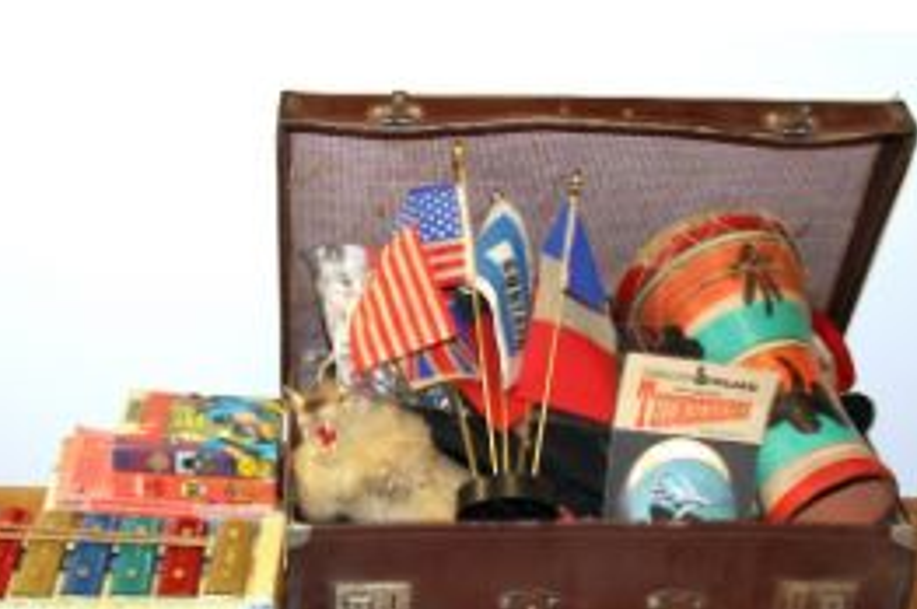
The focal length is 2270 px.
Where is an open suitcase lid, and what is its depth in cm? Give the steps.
Location: (614, 162)
Edge pixels: (278, 183), (901, 169)
Span in the image = √((901 − 278)² + (183 − 169)²) = 623 px
Physical span ≈ 50.2 cm
Depth = focal length × physical span / span in the image = 2270 × 50.2 / 623 = 182.9 cm
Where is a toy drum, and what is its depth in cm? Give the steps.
Location: (761, 330)
Edge pixels: (680, 222), (866, 523)
Span in the image = √((866 − 680)² + (523 − 222)²) = 354 px
Physical span ≈ 27.9 cm
Depth = focal length × physical span / span in the image = 2270 × 27.9 / 354 = 178.9 cm
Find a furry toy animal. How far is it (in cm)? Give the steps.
Location: (369, 460)
Edge pixels: (288, 400), (456, 505)
Span in the image = √((456 − 288)² + (505 − 400)²) = 198 px
Physical span ≈ 15.3 cm
Depth = focal length × physical span / span in the image = 2270 × 15.3 / 198 = 175.4 cm
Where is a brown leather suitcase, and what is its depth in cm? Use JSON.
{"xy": [621, 218], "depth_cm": 187.0}
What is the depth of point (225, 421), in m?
1.87
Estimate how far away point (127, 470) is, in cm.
182.6
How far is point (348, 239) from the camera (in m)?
1.88
